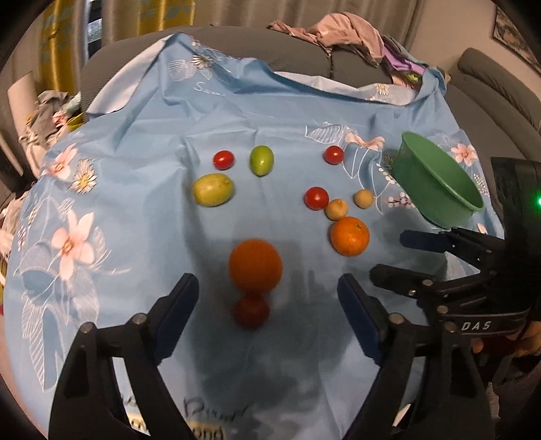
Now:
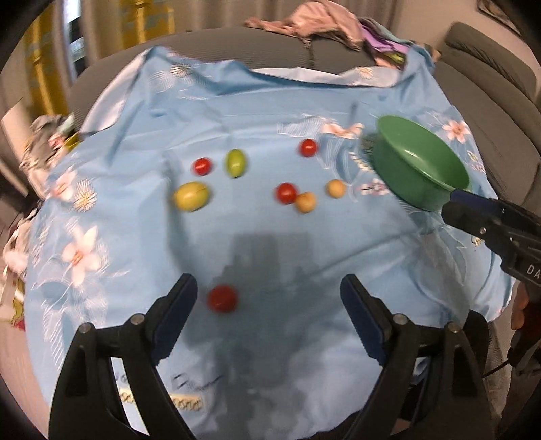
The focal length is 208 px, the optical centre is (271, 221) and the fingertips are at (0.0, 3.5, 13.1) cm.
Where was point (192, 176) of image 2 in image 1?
[212, 168]
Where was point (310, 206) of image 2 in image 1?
[342, 213]
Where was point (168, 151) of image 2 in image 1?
[186, 139]
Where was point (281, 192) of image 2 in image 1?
[311, 196]
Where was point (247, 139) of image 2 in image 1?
[271, 138]
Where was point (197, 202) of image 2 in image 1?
[219, 196]
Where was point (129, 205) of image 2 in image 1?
[136, 192]
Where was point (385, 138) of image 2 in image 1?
[413, 152]
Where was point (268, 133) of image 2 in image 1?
[294, 134]
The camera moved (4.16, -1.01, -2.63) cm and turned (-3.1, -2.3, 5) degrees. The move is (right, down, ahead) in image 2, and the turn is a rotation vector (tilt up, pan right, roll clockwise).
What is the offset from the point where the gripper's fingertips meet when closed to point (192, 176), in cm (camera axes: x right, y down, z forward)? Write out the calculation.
Match in image 1: (212, 168)
Lens distortion: too large to triangulate
Depth ≈ 28.9 cm
Right of the camera ≈ -11.8 cm
Down from the camera ≈ -6.7 cm
Offset = (right, down, depth) − fingertips = (-11.8, -6.7, 28.9) − (0.0, 3.5, 13.1) = (-11.8, -10.2, 15.8) cm
Is that point where the fingertips would close? no
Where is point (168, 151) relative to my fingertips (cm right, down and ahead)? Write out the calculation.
Match in image 1: (186, 139)
Lens distortion: too large to triangulate
Depth ≈ 27.8 cm
Right of the camera ≈ -15.8 cm
Down from the camera ≈ -10.7 cm
Offset = (right, down, depth) − fingertips = (-15.8, -10.7, 27.8) − (0.0, 3.5, 13.1) = (-15.8, -14.2, 14.7) cm
Is that point where the fingertips would close? no
